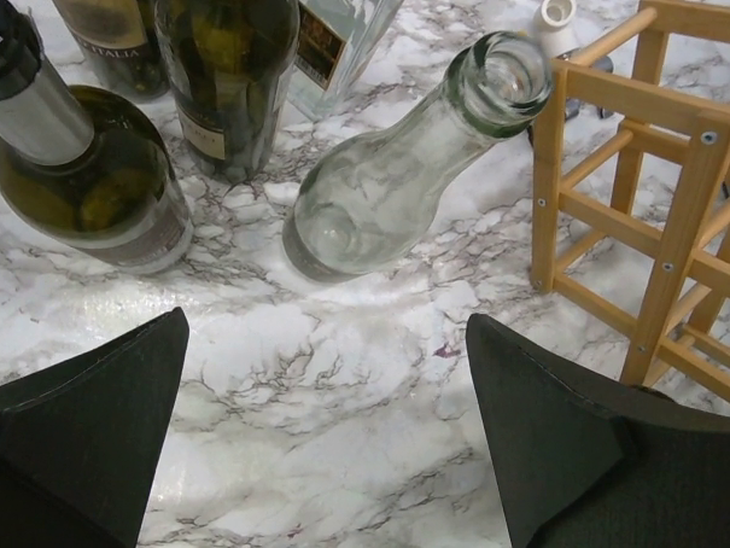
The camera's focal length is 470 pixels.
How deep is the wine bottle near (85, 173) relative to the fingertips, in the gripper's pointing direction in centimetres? 7.1
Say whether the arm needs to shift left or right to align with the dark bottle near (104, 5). left
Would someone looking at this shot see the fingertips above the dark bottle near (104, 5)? nope
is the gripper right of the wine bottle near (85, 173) yep
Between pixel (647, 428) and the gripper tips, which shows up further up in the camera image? the gripper tips
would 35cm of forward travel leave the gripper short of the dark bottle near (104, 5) nope
